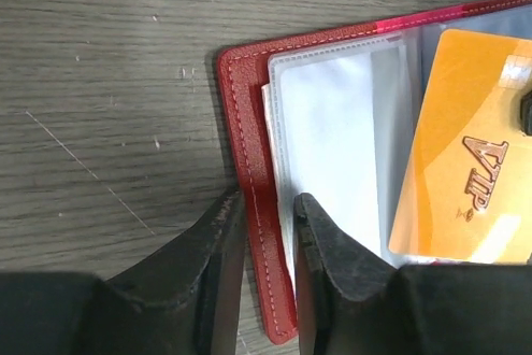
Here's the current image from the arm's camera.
Query: Is it false that the tan-gold credit card located at (x=484, y=169) sits left of the photo's centre?
1. yes
2. no
Result: 1. yes
Query: From the camera's view, if a tape measure were pulled out from the gripper to reach the tan-gold credit card located at (x=484, y=169), which way would it extend, right or left?
1. left
2. right
Result: 2. right
